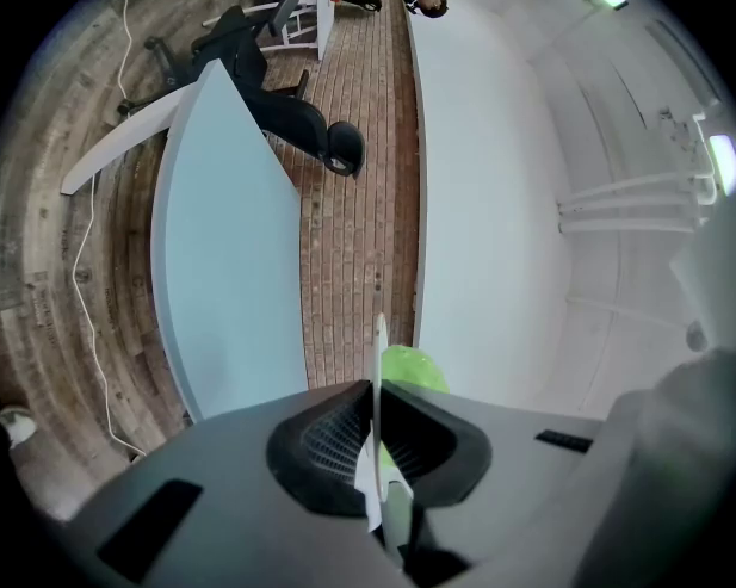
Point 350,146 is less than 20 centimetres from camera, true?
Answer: Nope
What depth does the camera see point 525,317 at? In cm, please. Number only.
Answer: 106.7
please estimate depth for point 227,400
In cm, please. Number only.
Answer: 27.2
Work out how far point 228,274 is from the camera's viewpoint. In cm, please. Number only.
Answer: 31.4
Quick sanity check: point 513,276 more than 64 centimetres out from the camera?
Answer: Yep
